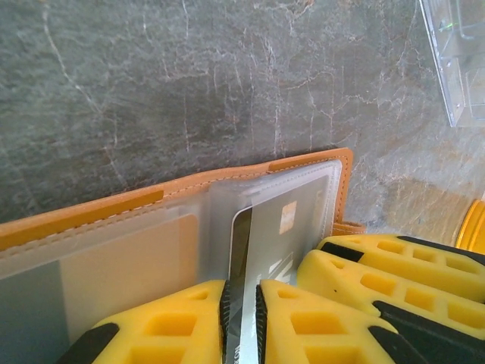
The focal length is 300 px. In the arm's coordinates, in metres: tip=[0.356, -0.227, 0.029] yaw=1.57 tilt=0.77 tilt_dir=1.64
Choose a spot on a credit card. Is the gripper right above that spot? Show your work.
Credit card: pixel (282, 239)
Spot straight below the gripper: (239, 290)
Gap right in the picture ≈ 0.022 m
Gap up in the picture ≈ 0.008 m
Picture right, in the arm's axes = (cos(yaw), sin(yaw)) = (cos(1.57), sin(1.57)) = (0.001, 1.000)
Picture up, in the arm's axes = (-sin(yaw), cos(yaw)) = (-1.000, 0.001)
Move = gap right × picture right + gap up × picture up = 0.022 × (0.001, 1.000) + 0.008 × (-1.000, 0.001) = (-0.008, 0.022) m
Goal = tip + move = (0.356, -0.227) + (-0.008, 0.022) = (0.348, -0.205) m
Length of the move = √((-0.008)² + 0.022²) = 0.023 m
Lined up (within 0.02 m)? 0.023 ≥ 0.02, so no
